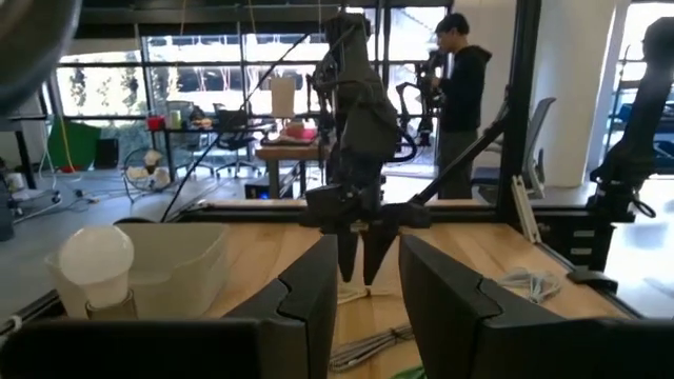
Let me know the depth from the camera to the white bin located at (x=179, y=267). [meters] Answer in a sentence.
From where the picture was taken, the white bin located at (x=179, y=267) is about 0.399 m away.
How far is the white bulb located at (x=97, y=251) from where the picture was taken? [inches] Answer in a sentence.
The white bulb located at (x=97, y=251) has a depth from the camera of 11.7 in.
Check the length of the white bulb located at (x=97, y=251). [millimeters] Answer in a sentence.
The physical length of the white bulb located at (x=97, y=251) comes to roughly 73 mm.
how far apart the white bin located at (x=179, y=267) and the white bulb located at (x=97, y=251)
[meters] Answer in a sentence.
The straight-line distance between the white bin located at (x=179, y=267) and the white bulb located at (x=97, y=251) is 0.112 m.
